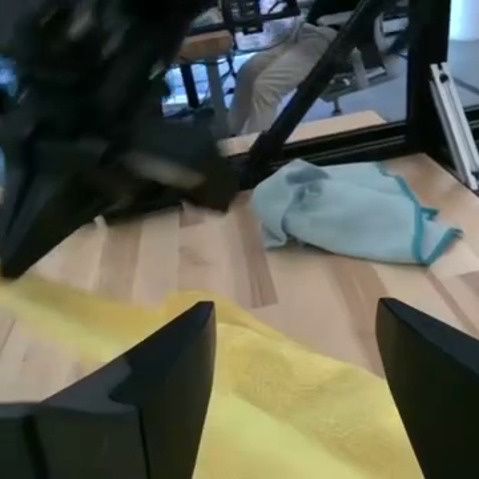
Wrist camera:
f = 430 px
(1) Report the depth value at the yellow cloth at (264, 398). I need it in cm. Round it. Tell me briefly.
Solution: Depth: 29cm.
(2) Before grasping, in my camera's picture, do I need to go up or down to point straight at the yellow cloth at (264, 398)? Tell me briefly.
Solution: Direction: down.
